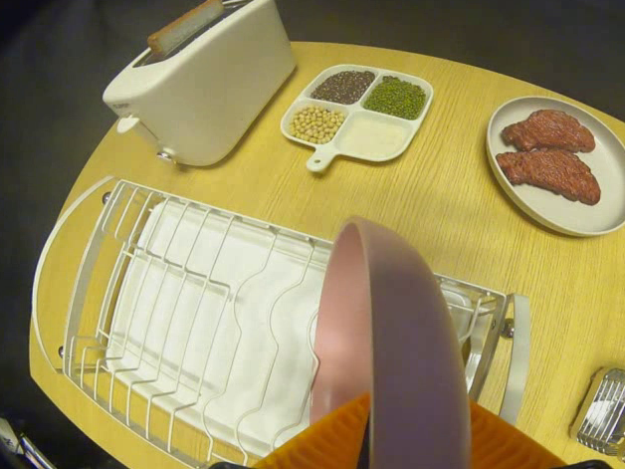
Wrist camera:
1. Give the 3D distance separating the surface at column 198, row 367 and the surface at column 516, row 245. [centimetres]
Approximately 34.7 centimeters
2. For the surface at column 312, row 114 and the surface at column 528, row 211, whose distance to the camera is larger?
The surface at column 312, row 114
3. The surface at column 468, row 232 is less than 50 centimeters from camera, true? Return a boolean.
True
